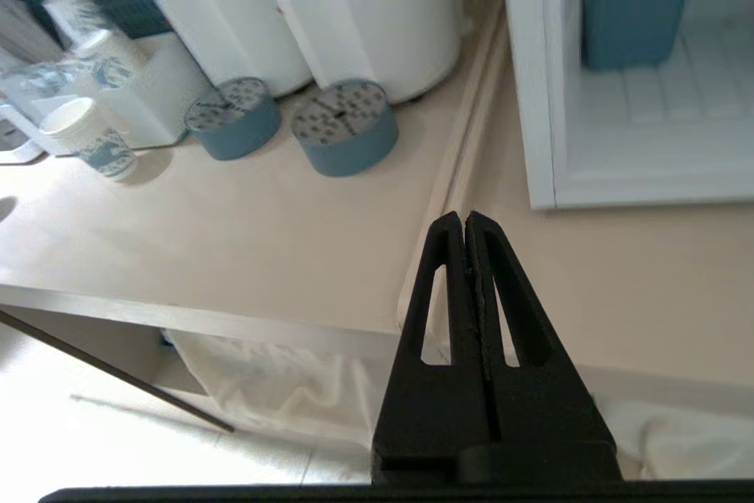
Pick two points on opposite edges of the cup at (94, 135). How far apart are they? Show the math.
Actual size ≈ 6.4 cm
Edges: (79, 158), (105, 121)
Size in pixels = √((105 − 79)² + (158 − 121)²) = 45 px
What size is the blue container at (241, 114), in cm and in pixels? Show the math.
Actual size ≈ 11.1 cm
Edges: (199, 140), (271, 97)
Size in pixels = √((271 − 199)² + (140 − 97)²) = 84 px
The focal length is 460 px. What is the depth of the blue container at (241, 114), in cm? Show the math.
Depth = focal length × actual size ÷ size in pixels = 460 × 11.1 ÷ 84 = 60.8 cm
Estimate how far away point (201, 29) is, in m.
0.596
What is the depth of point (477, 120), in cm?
49.7
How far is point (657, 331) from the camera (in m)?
0.339
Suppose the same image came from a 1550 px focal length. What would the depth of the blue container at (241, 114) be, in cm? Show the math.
Depth = focal length × actual size ÷ size in pixels = 1550 × 11.1 ÷ 84 = 204.8 cm
